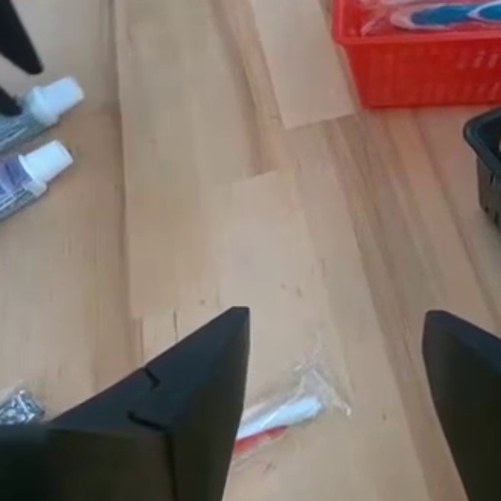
I want to add a text label beside the white-capped tube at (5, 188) on its side away from the gripper. Should it go to the right or left of the white-capped tube? left
Moving the white-capped tube which way, left or right, would make it more off-centre in the picture? left
